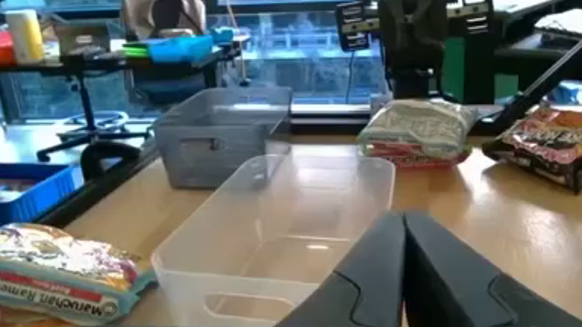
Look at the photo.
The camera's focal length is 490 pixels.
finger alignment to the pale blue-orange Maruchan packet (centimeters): 22.8 left, 13.1 down
